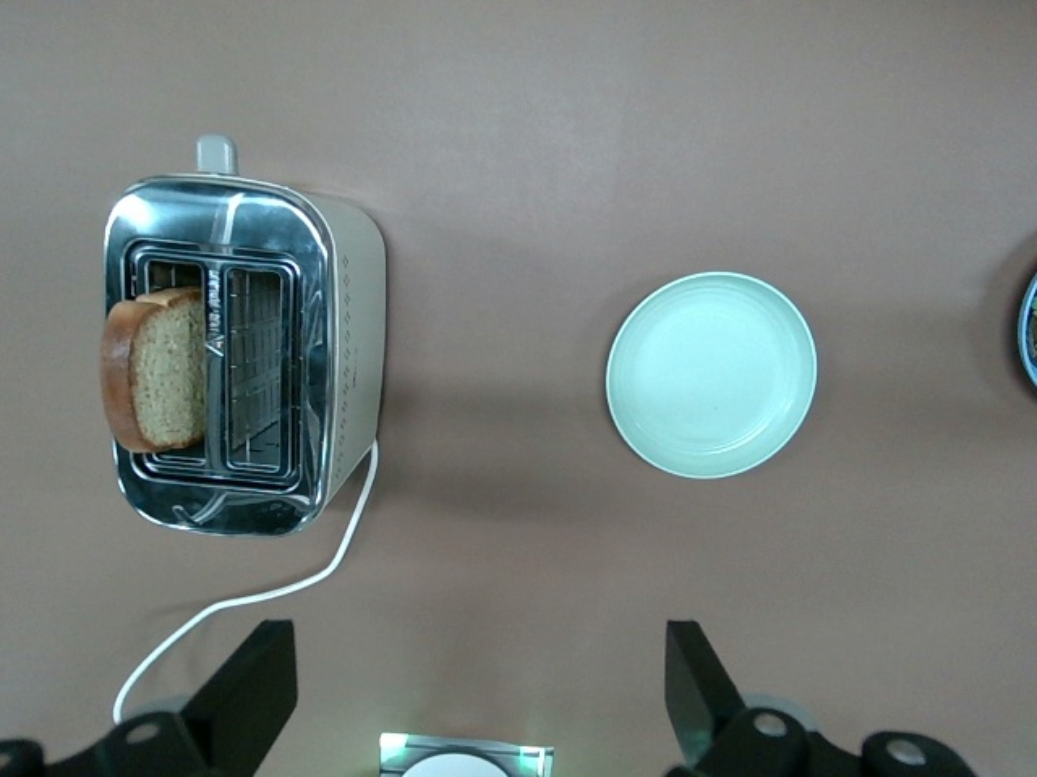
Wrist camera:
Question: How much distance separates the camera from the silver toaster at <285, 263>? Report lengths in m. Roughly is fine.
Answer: approximately 0.41 meters

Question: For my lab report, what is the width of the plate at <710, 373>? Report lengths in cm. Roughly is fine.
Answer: approximately 20 centimeters

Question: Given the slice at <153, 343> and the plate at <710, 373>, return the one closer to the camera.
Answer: the slice

